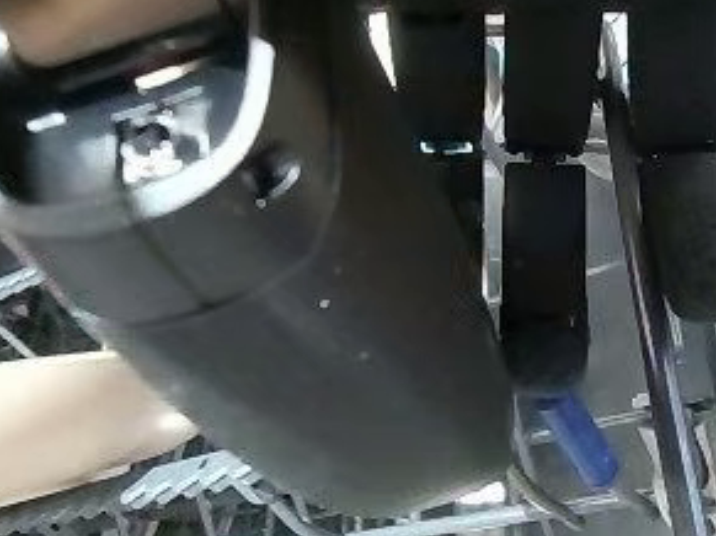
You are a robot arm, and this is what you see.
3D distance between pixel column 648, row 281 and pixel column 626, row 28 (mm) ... 42
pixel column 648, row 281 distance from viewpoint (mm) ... 118
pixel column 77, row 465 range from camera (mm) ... 169
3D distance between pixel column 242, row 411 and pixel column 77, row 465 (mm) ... 114
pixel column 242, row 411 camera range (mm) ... 70
